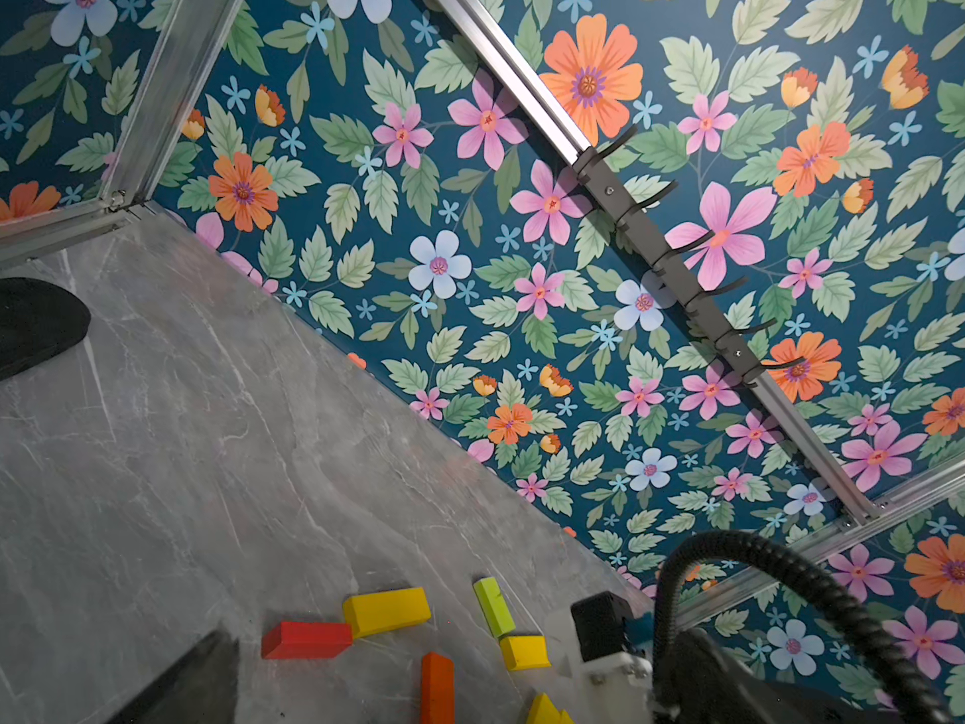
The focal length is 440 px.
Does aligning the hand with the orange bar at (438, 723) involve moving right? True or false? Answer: false
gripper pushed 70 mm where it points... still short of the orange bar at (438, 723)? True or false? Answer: true
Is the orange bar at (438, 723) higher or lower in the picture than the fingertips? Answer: lower
